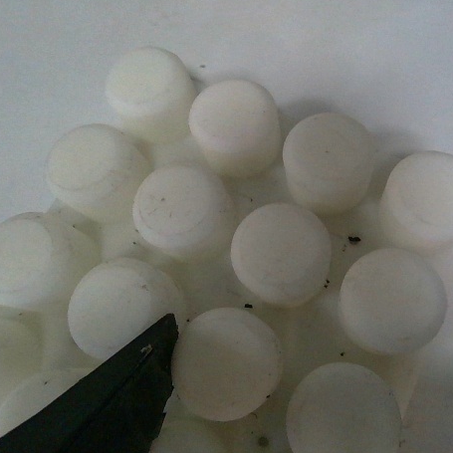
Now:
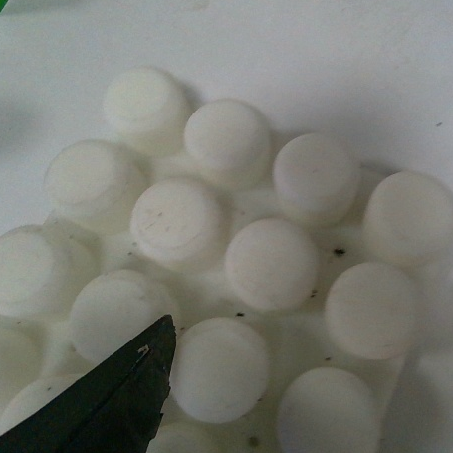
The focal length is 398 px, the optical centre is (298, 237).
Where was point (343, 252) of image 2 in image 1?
moved
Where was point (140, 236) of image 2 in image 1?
moved
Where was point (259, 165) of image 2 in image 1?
moved
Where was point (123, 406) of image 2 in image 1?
on the gripper
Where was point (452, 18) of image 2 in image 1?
out of view
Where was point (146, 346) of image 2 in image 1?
on the gripper
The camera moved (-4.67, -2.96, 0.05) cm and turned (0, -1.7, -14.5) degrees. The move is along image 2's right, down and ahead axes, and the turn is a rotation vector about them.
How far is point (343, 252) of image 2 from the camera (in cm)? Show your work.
Same point in image 1: it moved, so can't triangulate
Depth by eye ≈ 11.8 cm
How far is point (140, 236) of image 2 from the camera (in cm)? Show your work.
Same point in image 1: it moved, so can't triangulate
Depth by eye ≈ 11.1 cm
